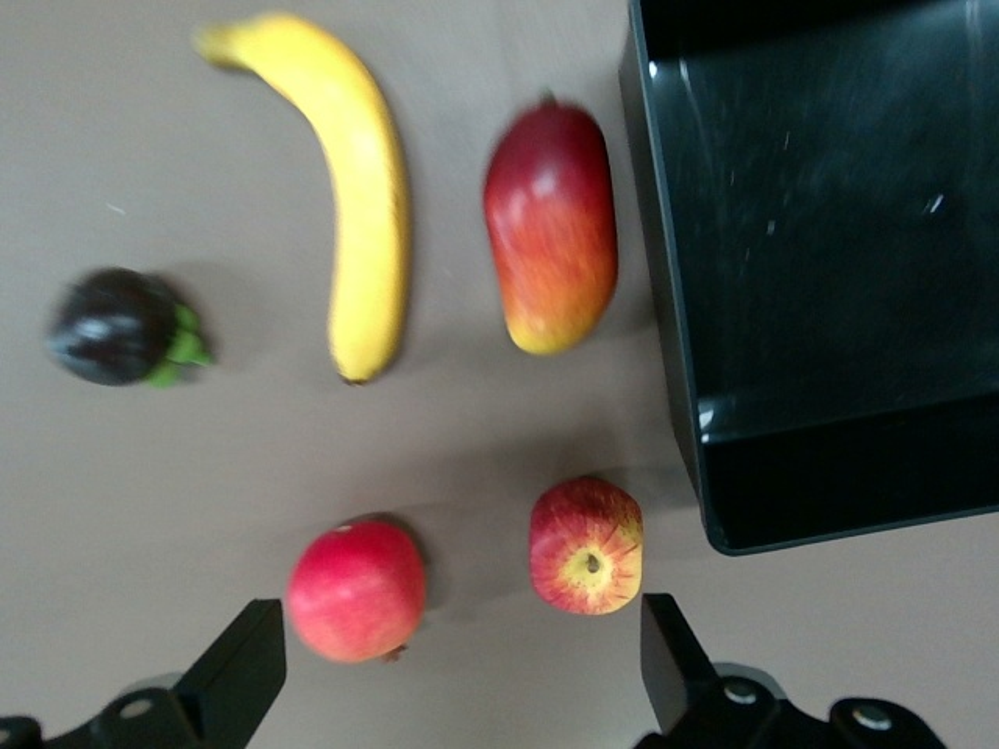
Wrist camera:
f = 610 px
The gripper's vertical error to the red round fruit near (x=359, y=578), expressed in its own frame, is 5.9 centimeters down.
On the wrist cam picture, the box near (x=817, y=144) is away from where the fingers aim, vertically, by 17.1 centimeters up.
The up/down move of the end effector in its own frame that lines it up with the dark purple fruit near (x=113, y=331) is 7.5 centimeters up.
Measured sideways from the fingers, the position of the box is 17.2 centimeters right.
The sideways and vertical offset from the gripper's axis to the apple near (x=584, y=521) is 5.2 centimeters right and 2.4 centimeters down.
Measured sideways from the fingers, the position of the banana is 8.8 centimeters left.
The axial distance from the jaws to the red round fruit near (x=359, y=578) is 15.9 centimeters.
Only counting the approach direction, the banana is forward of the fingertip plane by 13.8 centimeters.
